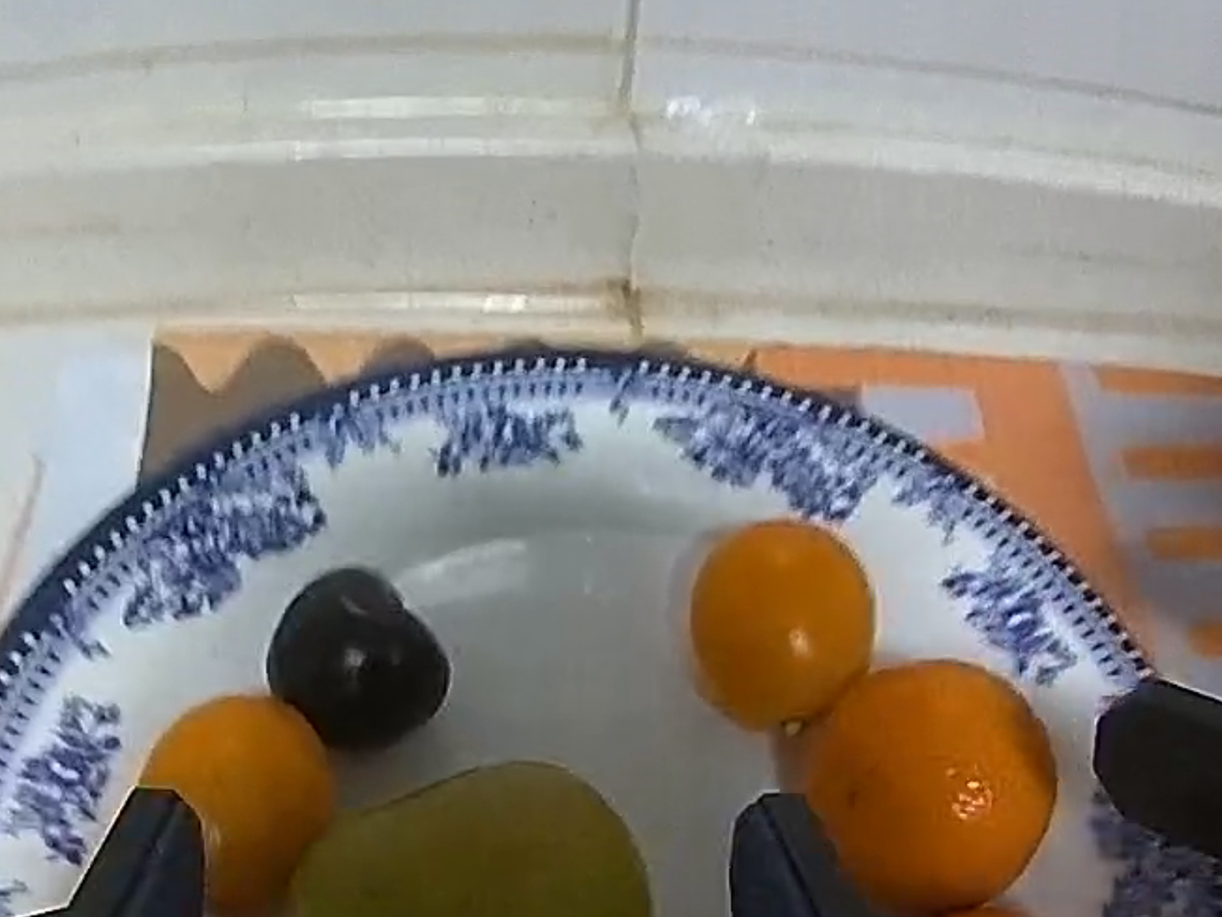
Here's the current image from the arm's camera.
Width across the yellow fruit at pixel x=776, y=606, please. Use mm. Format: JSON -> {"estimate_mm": 31}
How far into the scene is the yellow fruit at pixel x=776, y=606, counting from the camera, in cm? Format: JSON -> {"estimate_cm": 18.0}
